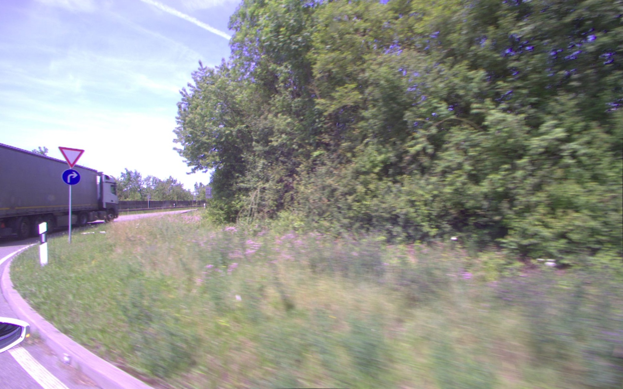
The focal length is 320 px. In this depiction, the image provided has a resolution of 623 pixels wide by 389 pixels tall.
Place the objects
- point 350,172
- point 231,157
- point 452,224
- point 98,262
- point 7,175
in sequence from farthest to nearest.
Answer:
1. point 231,157
2. point 7,175
3. point 350,172
4. point 452,224
5. point 98,262

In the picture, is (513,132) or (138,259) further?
(138,259)

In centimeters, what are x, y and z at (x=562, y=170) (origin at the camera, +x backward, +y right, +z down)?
(-677, 532, -62)

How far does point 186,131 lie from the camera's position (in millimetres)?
16516

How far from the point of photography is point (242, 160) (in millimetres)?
18517

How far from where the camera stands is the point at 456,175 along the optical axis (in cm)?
841

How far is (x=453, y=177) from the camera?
8046 mm

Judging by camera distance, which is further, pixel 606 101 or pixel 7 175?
pixel 7 175

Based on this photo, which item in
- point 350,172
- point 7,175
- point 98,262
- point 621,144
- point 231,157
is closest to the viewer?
point 621,144

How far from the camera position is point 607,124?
21.2ft

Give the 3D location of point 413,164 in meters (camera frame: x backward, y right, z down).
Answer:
(-9.71, 3.11, -1.06)

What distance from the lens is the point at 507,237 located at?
7.83 m

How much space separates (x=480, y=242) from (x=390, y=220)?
2.50 metres

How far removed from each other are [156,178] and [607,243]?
2672 inches

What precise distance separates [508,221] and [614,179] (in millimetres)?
1924

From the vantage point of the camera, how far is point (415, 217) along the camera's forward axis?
28.1 feet

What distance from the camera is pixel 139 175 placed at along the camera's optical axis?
68.2 metres

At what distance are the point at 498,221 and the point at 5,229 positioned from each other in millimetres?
17739

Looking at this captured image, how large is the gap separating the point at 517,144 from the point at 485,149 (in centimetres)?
94

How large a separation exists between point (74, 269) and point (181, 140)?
39.2 ft

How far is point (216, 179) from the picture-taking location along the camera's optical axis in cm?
1817

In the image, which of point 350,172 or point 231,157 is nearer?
point 350,172

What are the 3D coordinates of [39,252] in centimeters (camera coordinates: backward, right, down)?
(-854, -730, 134)
